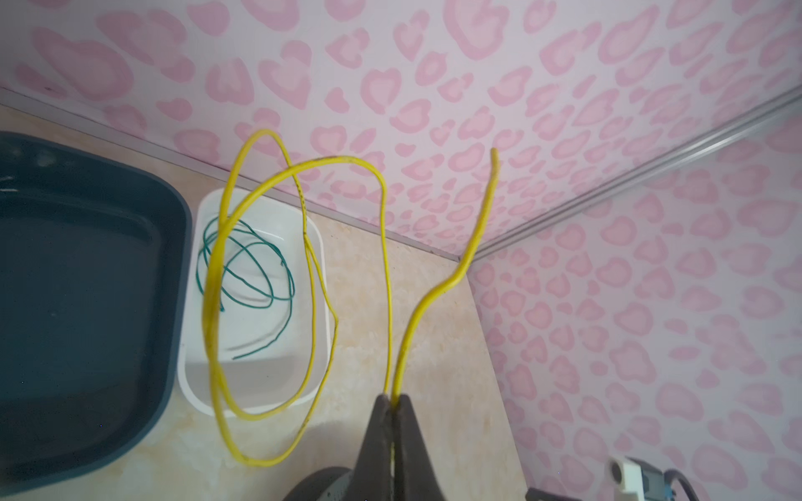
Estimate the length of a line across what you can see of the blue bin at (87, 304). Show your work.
True span: about 24.6 cm
Edge pixels: (96, 155), (96, 469)
Span in the image = 469 - 155 = 314 px
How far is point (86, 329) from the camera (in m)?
0.259
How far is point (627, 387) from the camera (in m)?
0.658
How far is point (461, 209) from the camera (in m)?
0.702
